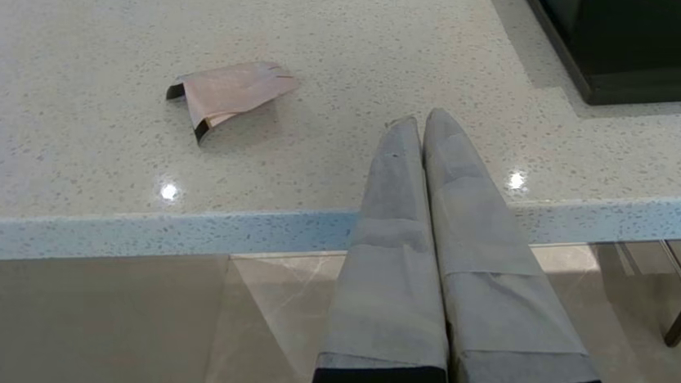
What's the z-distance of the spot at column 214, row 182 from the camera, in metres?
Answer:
0.34 meters
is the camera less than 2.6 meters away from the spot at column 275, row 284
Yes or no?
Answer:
Yes
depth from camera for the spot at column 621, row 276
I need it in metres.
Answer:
1.22 meters
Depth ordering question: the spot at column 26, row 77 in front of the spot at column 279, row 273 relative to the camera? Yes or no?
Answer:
Yes
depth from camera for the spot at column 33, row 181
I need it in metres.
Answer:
0.35 meters
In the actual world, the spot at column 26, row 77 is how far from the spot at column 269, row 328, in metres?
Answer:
0.89 meters
